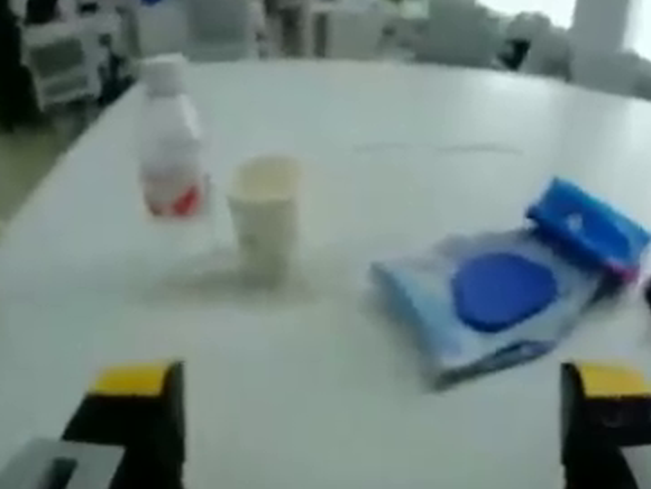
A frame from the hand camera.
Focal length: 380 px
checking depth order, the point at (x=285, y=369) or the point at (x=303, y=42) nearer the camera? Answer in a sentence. Pretty sure it's the point at (x=285, y=369).
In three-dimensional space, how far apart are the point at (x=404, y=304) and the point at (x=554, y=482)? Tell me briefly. Looks like 6.8 inches.
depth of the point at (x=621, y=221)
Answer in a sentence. It's 11.8 inches away.
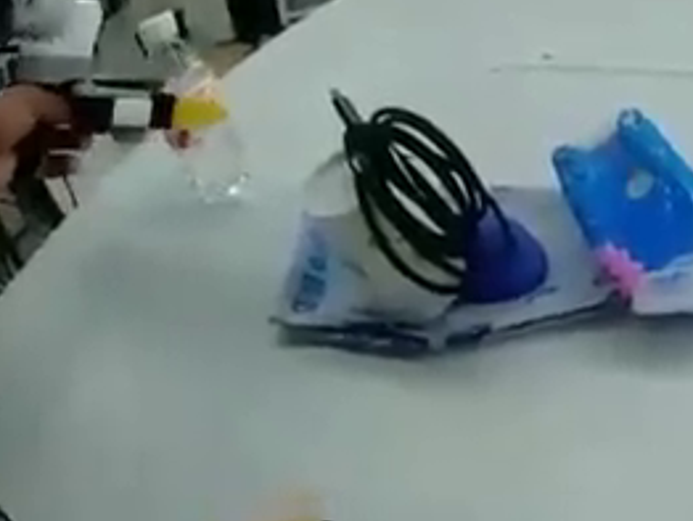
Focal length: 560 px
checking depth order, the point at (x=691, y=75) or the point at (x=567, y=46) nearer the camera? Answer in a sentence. Pretty sure it's the point at (x=691, y=75).
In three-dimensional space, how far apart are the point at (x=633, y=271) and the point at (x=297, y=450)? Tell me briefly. Looks like 7.4 inches.
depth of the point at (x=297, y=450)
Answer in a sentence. It's 10.9 inches away.
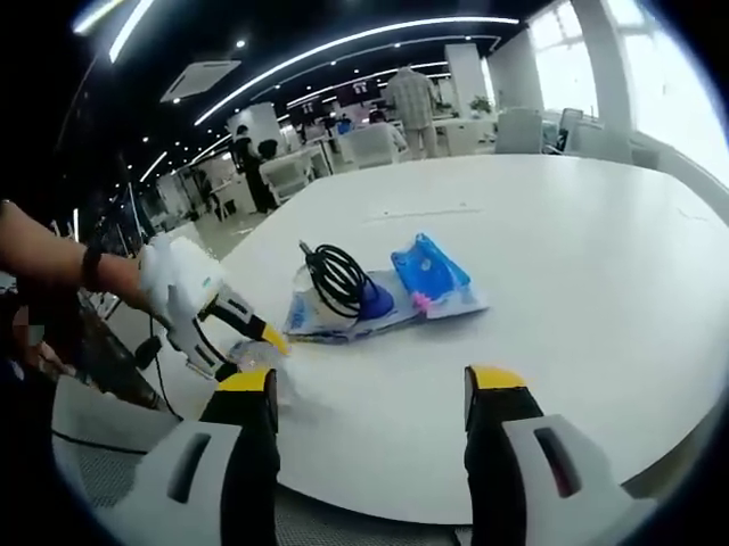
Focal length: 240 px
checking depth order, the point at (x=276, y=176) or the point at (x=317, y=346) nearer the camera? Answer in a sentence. Pretty sure it's the point at (x=317, y=346).
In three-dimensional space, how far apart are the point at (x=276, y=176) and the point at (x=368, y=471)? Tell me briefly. Looks like 124.3 inches.
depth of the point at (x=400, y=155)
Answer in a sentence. It's 89.9 inches away.
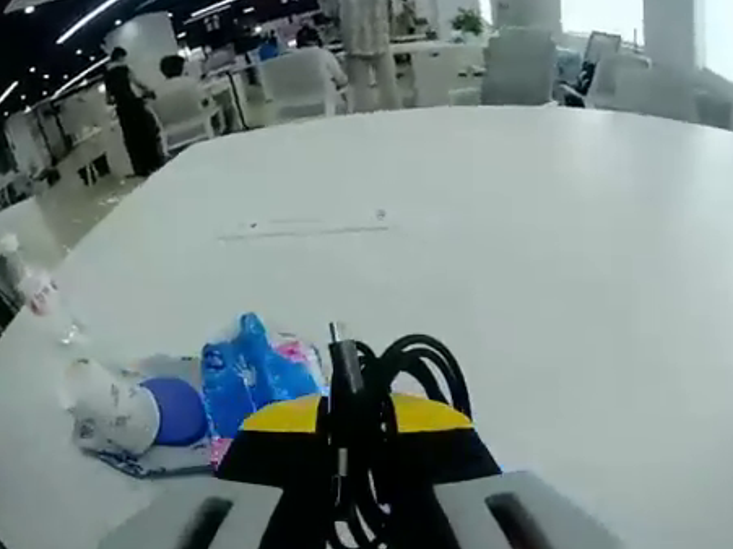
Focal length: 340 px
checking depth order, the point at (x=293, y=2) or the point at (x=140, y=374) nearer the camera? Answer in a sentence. Pretty sure it's the point at (x=140, y=374).
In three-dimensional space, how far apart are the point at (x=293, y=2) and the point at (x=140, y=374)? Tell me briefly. Looks like 123.7 inches.
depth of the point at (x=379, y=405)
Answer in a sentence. It's 4.4 inches away.
